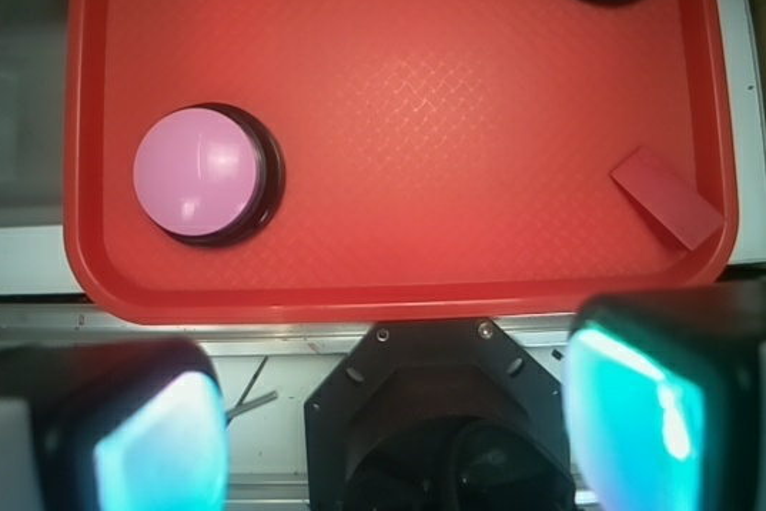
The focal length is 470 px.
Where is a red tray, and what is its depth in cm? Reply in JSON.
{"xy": [395, 76], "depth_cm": 29.8}
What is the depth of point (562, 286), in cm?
28.7
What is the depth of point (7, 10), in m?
0.299
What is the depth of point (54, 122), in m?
0.296
